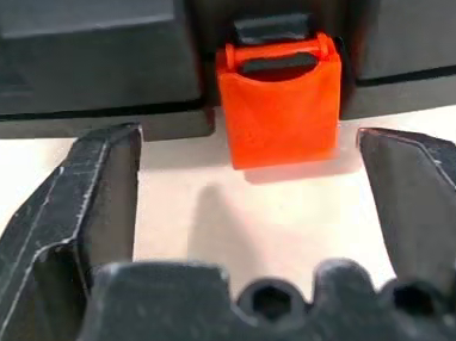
1. the small orange latch located at (x=282, y=111) how wide
(in m)
Somewhere near 0.025 metres.
2. What distance separates the small orange latch located at (x=282, y=111) from the camera, in m?
Somewhere near 0.104 metres.
